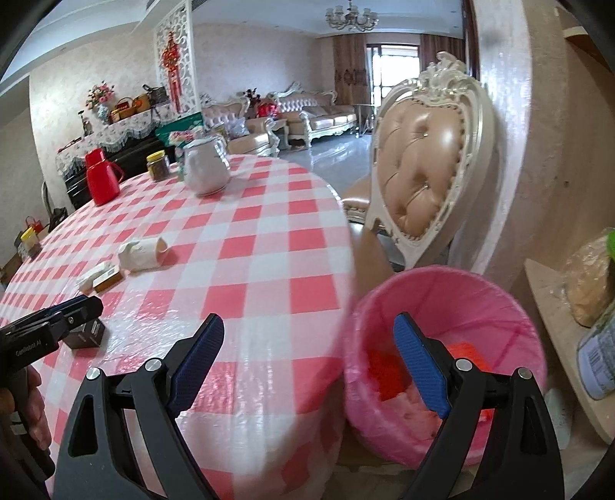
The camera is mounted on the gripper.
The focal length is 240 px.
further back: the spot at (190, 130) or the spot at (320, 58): the spot at (320, 58)
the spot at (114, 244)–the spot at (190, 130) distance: 46 centimetres
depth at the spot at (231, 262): 34 centimetres
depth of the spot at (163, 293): 29 centimetres
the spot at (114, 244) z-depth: 42 centimetres
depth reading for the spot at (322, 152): 375 centimetres
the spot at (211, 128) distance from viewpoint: 256 centimetres
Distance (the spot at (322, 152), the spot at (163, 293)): 390 centimetres
